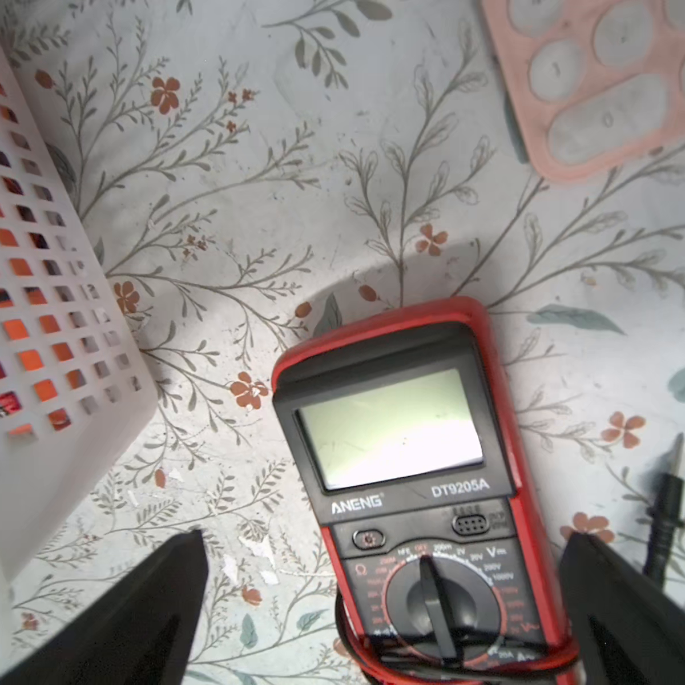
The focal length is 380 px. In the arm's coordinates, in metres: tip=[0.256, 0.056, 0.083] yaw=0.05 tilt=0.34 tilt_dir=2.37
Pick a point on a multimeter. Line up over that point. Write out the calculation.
Multimeter: at (394, 410)
Going straight down, the gripper lands at: (422, 452)
Error right in the picture ~ -0.010 m
Error up in the picture ~ 0.015 m
Picture right, in the arm's axes = (cos(yaw), sin(yaw)) = (cos(0.05), sin(0.05)) = (0.999, 0.050)
Picture up, in the arm's axes = (-sin(yaw), cos(yaw)) = (-0.050, 0.999)
Move = error right * picture right + error up * picture up = -0.010 * (0.999, 0.050) + 0.015 * (-0.050, 0.999) = (-0.011, 0.014) m
Goal = tip + move = (0.256, 0.056) + (-0.011, 0.014) = (0.245, 0.070) m
Distance to move = sqrt((-0.011)**2 + 0.014**2) = 0.018 m
Already lined up (within 0.02 m)? 0.018 < 0.02, so yes
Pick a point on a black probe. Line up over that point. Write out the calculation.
Black probe: at (664, 512)
Going straight down, the gripper lands at: (422, 452)
Error right in the picture ~ 0.092 m
Error up in the picture ~ -0.024 m
Picture right, in the arm's axes = (cos(yaw), sin(yaw)) = (cos(0.05), sin(0.05)) = (0.999, 0.050)
Picture up, in the arm's axes = (-sin(yaw), cos(yaw)) = (-0.050, 0.999)
Move = error right * picture right + error up * picture up = 0.092 * (0.999, 0.050) + (-0.024) * (-0.050, 0.999) = (0.093, -0.019) m
Goal = tip + move = (0.256, 0.056) + (0.093, -0.019) = (0.349, 0.037) m
Distance to move = sqrt(0.093**2 + (-0.019)**2) = 0.095 m
Already lined up (within 0.02 m)? 0.095 >= 0.02, so no
